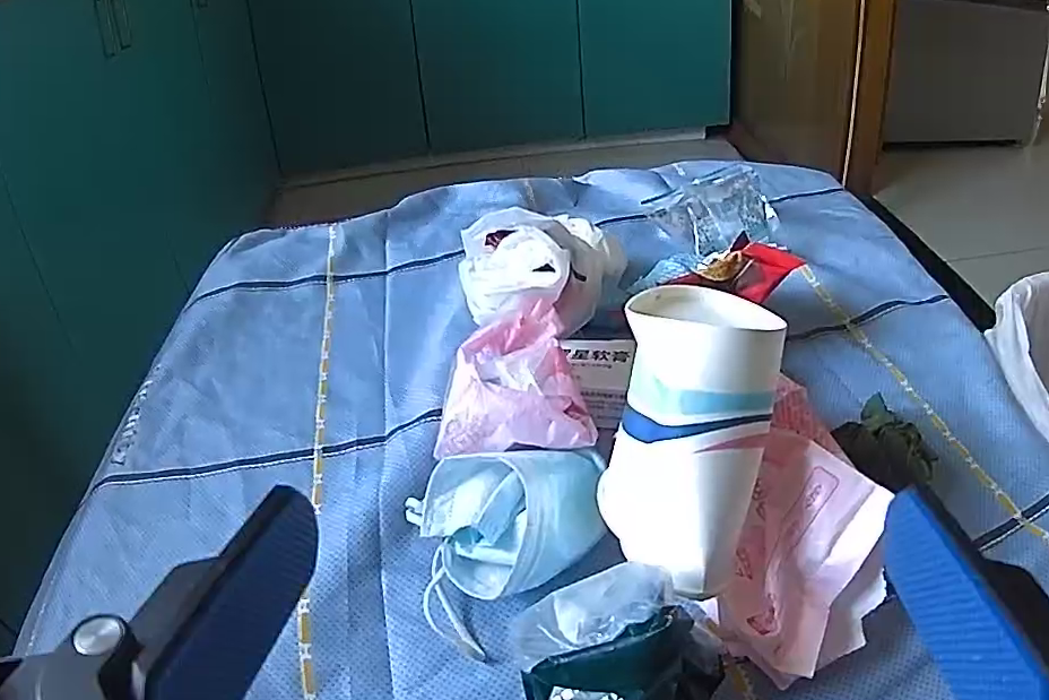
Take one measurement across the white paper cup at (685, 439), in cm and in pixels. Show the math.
Real size: about 4.6 cm
Endpoints: (621, 428), (762, 454)
Size in the image = sqrt((762 - 621)^2 + (454 - 428)^2) = 143 px
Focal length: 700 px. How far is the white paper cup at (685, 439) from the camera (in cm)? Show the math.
Distance from the camera = focal length * real size / size in the image = 700 * 4.6 / 143 = 22.5 cm
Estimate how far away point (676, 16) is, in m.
1.74
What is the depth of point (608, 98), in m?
1.83
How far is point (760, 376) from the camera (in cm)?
21.0
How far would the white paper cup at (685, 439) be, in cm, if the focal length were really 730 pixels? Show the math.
Distance from the camera = focal length * real size / size in the image = 730 * 4.6 / 143 = 23.5 cm
